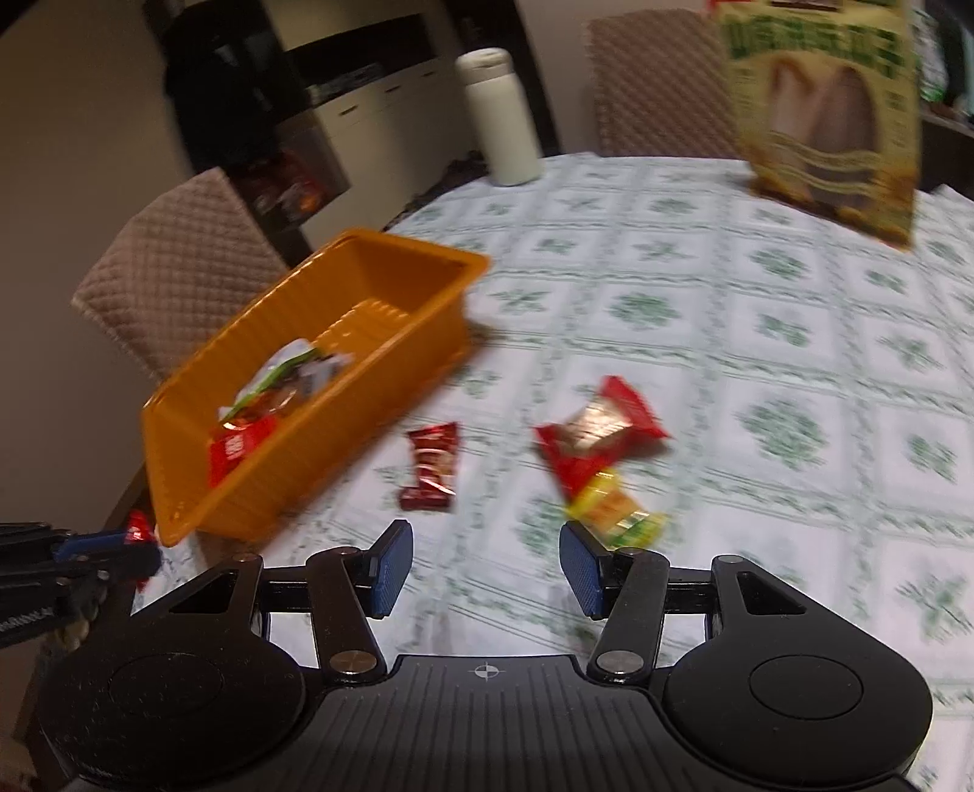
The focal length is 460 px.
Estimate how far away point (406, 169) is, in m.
2.328
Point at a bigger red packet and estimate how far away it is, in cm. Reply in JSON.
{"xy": [599, 426], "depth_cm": 21.8}
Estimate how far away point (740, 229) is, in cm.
33.6
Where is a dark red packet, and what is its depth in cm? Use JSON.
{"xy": [430, 468], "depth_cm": 25.2}
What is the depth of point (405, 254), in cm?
34.0
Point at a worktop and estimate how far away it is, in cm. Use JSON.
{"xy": [731, 292], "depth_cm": 28.9}
